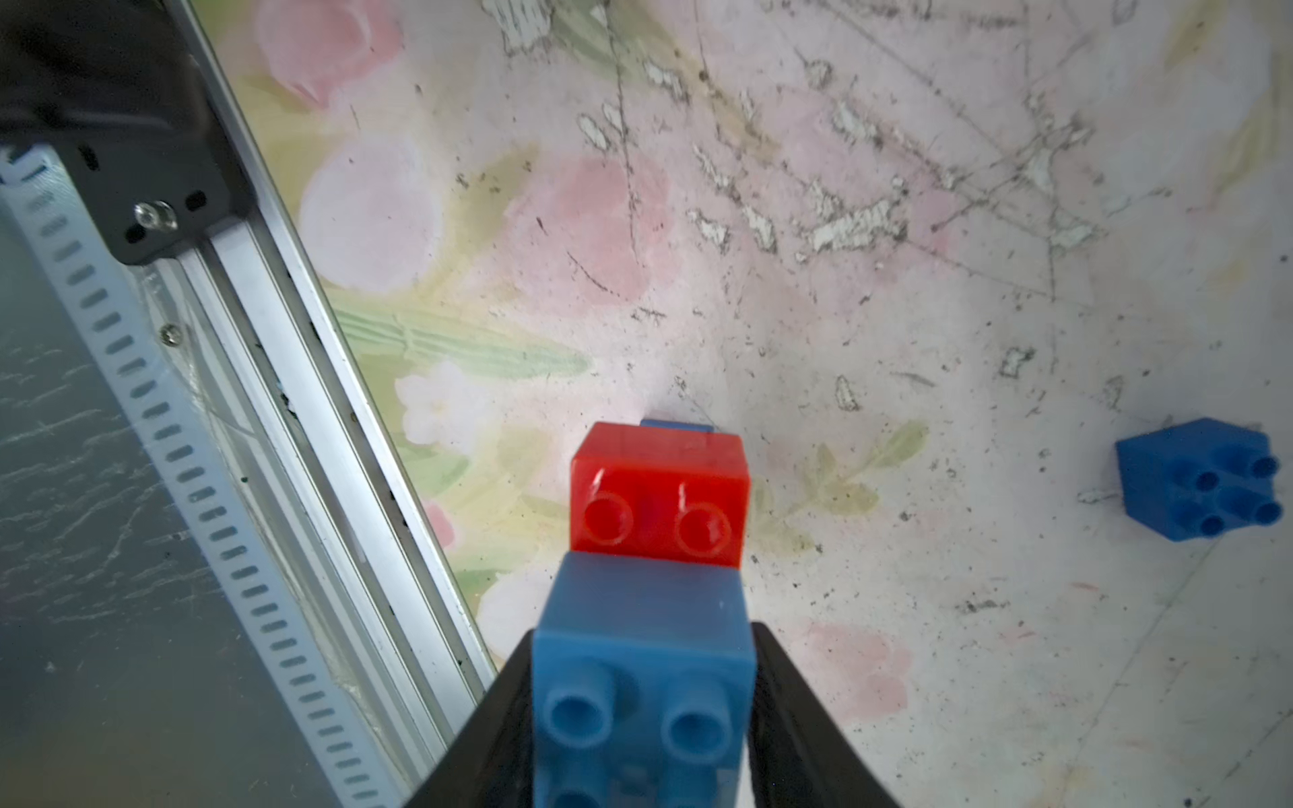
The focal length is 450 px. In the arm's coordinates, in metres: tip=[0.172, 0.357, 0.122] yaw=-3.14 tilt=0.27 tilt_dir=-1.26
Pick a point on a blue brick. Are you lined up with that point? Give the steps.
Blue brick: at (644, 641)
Going straight down, the gripper lands at: (643, 654)
Error right in the picture ≈ 0.002 m
Error up in the picture ≈ 0.023 m
Picture right, in the arm's axes = (cos(yaw), sin(yaw)) = (cos(-3.14), sin(-3.14)) = (-1.000, -0.002)
Picture up, in the arm's axes = (-sin(yaw), cos(yaw)) = (0.002, -1.000)
Move = error right × picture right + error up × picture up = 0.002 × (-1.000, -0.002) + 0.023 × (0.002, -1.000) = (-0.002, -0.023) m
Target = tip + move = (0.172, 0.357) + (-0.002, -0.023) = (0.170, 0.334) m
Distance to move = √((-0.002)² + (-0.023)²) = 0.023 m
Lined up (within 0.02 m)? 0.023 ≥ 0.02, so no
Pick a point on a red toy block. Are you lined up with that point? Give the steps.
Red toy block: at (657, 483)
Going straight down, the gripper lands at: (643, 654)
Error right in the picture ≈ 0.002 m
Error up in the picture ≈ 0.038 m
Picture right, in the arm's axes = (cos(yaw), sin(yaw)) = (cos(-3.14), sin(-3.14)) = (-1.000, -0.002)
Picture up, in the arm's axes = (-sin(yaw), cos(yaw)) = (0.002, -1.000)
Move = error right × picture right + error up × picture up = 0.002 × (-1.000, -0.002) + 0.038 × (0.002, -1.000) = (-0.002, -0.038) m
Target = tip + move = (0.172, 0.357) + (-0.002, -0.038) = (0.170, 0.319) m
Distance to move = √((-0.002)² + (-0.038)²) = 0.038 m
Lined up (within 0.02 m)? 0.038 ≥ 0.02, so no
